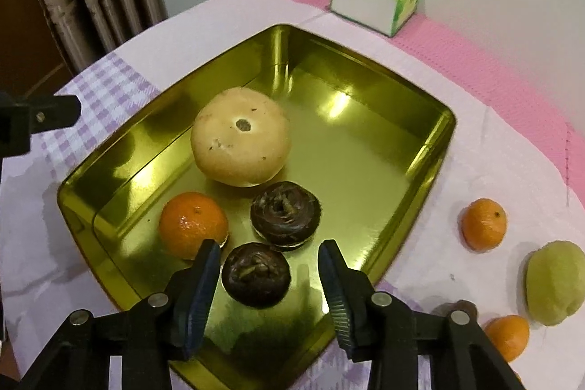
> If a robot asked for the rightmost of the loose mandarin @ (483, 224) and the large pale yellow round fruit @ (241, 137) picked the loose mandarin @ (483, 224), did it make a mistake?
No.
> Which side of the loose mandarin @ (483, 224), right or left from the camera's view, can a gripper come in from sideways with no risk of bumping the matching dark brown round fruit @ (284, 215)?
Right.
> The arm sets a ruler down so it separates the matching dark brown round fruit @ (284, 215) from the small round mandarin @ (193, 224). Which side of the ruler is the small round mandarin @ (193, 224) on in the image, left or right?
Left.
> If someone viewed this photo upside down, would the matching dark brown round fruit @ (284, 215) look lower than the large pale yellow round fruit @ (241, 137) to them?
No.
> If the photo were rotated 90 degrees clockwise, which would be further right: the large pale yellow round fruit @ (241, 137) or the loose mandarin @ (483, 224)?
The large pale yellow round fruit.
> Which side edge, right or left, would the small round mandarin @ (193, 224) leave the frame through if it took the shortest horizontal path out?
Left.
